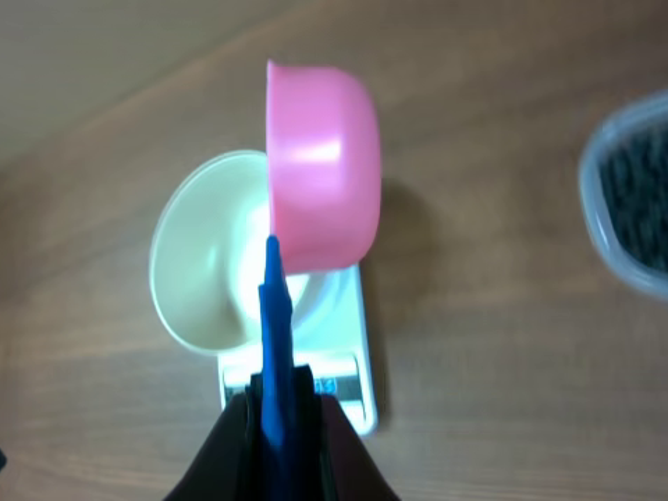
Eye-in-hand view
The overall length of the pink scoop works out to 7cm.
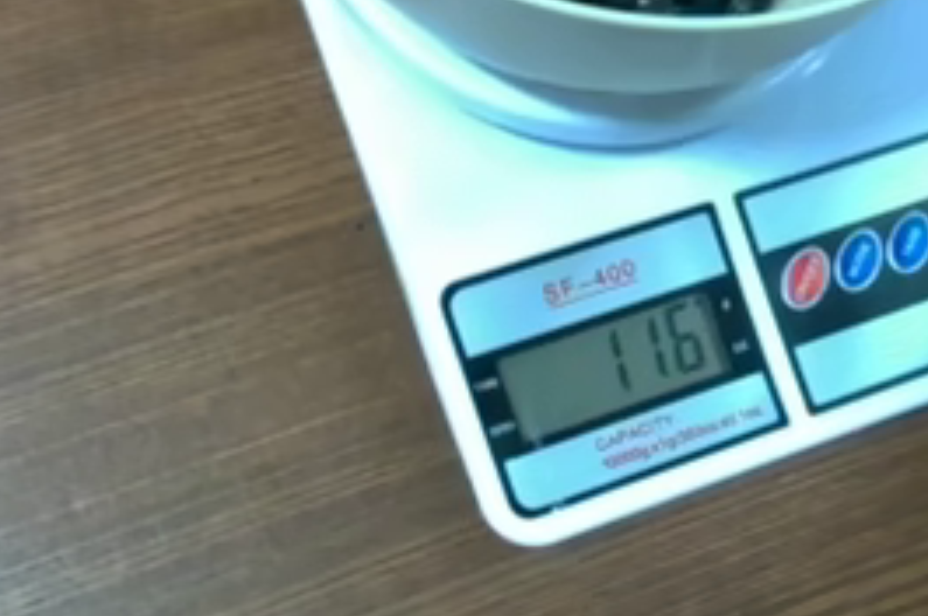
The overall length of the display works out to 5cm.
